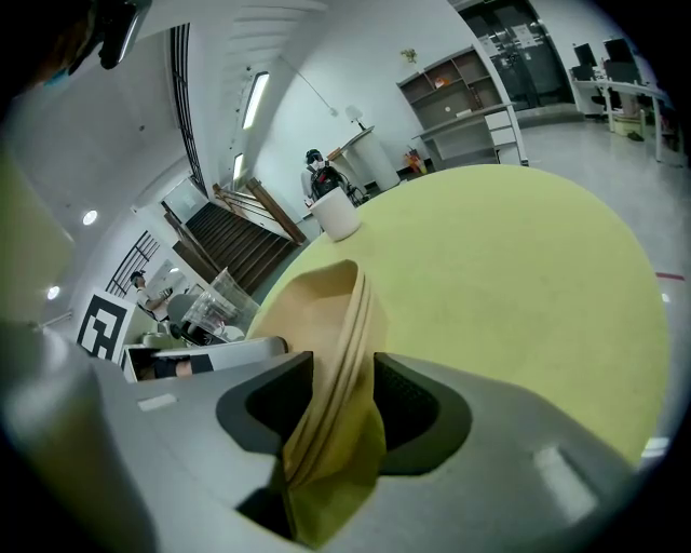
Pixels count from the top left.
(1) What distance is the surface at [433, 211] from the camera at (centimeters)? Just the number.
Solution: 21.9
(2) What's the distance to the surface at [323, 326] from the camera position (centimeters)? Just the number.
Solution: 14.5
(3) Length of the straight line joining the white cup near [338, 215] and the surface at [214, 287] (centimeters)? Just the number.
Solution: 25.5
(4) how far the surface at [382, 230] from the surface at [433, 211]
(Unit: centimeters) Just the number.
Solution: 8.7
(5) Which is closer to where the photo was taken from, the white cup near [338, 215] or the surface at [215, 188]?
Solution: white cup near [338, 215]
